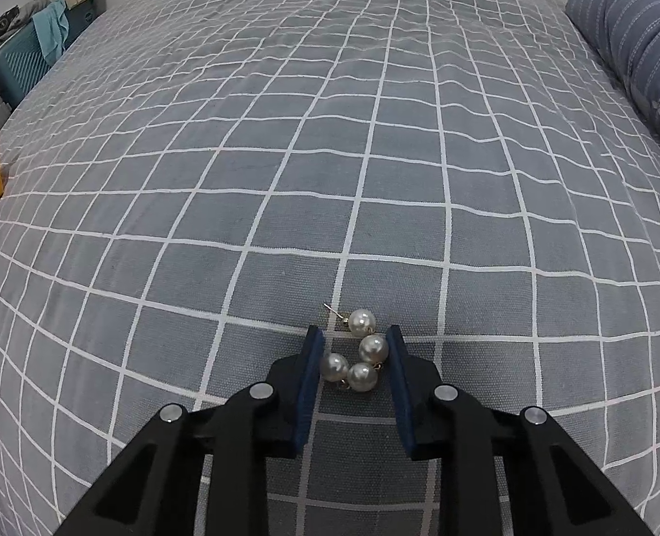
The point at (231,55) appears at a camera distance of 268 mm.
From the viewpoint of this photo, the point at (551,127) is 195 mm away.
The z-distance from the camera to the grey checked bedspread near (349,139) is 185 mm.
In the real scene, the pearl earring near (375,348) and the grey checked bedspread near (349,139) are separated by 137 mm, point to point.
